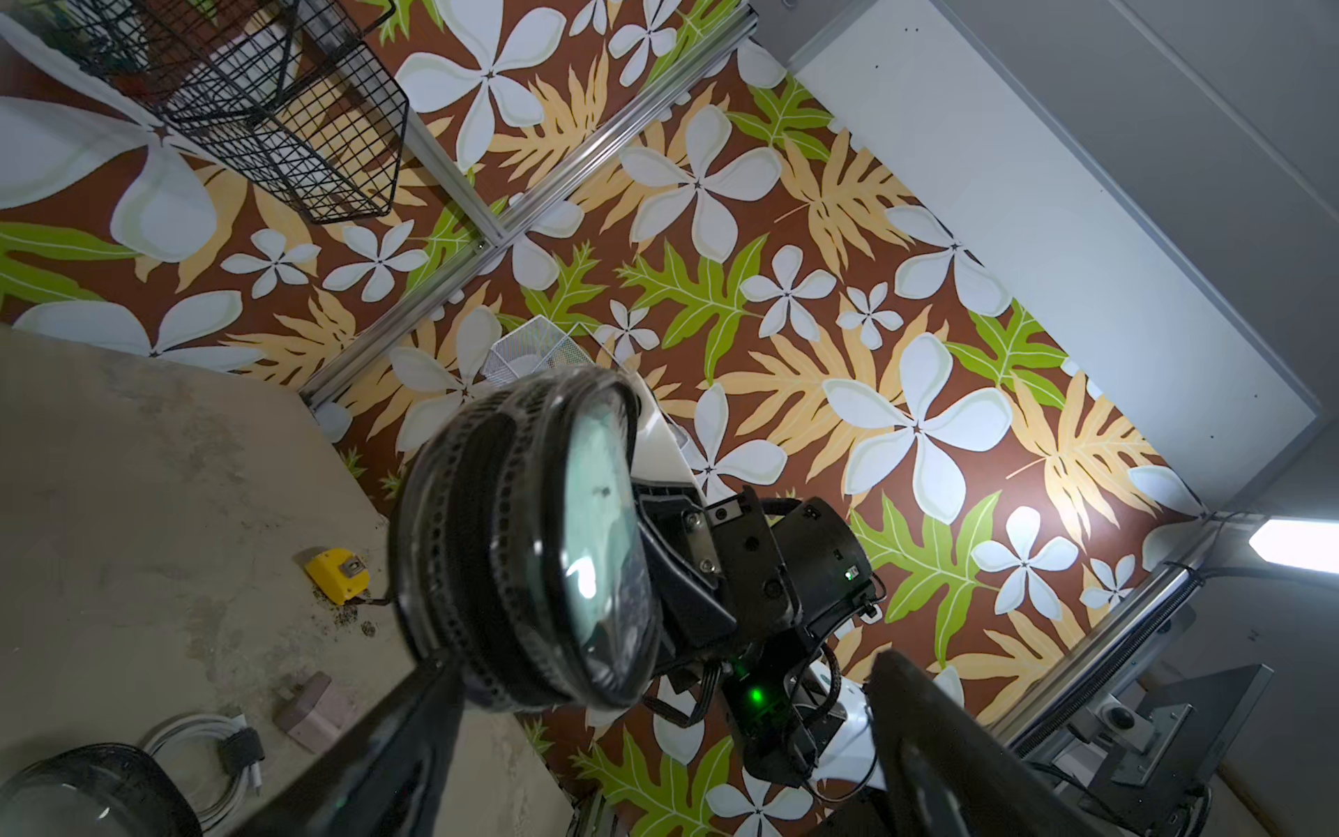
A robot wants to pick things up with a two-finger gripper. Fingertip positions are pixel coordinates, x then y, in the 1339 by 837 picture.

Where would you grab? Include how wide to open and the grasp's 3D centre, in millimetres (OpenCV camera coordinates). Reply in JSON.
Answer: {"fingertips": [[188, 785], [279, 753]], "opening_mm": 62, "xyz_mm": [-314, 244, 344]}

